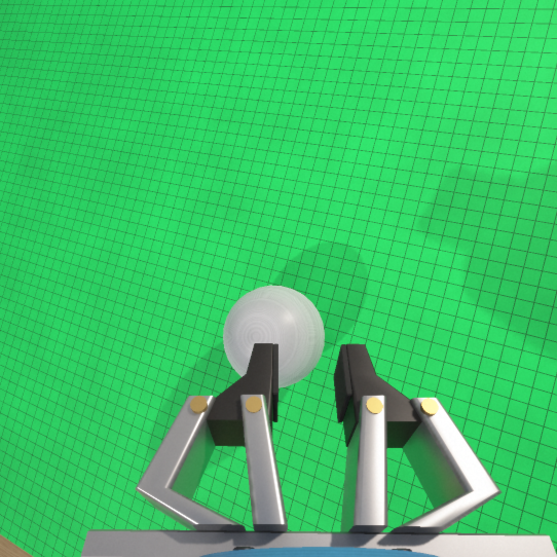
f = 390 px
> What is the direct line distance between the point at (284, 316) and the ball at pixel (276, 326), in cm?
0.7 cm.
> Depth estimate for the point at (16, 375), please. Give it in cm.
30.9 cm.
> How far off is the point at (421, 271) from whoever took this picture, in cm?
22.5 cm.
